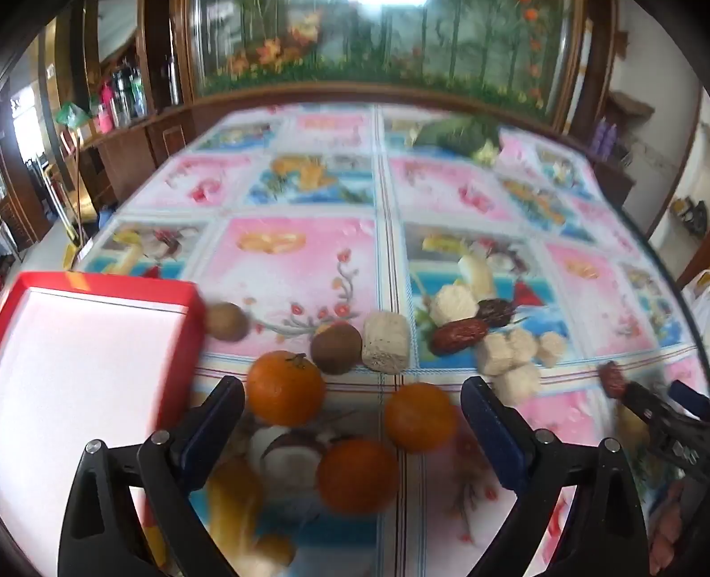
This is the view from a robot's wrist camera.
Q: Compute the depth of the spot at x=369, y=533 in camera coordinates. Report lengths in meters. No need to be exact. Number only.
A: 0.08
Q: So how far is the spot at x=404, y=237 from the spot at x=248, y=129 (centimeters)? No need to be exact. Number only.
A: 35
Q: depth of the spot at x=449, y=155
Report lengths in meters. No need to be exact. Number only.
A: 0.36
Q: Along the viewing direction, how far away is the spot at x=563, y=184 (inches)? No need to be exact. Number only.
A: 15
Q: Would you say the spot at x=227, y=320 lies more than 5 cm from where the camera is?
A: Yes.
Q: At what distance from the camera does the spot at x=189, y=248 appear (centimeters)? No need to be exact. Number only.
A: 19
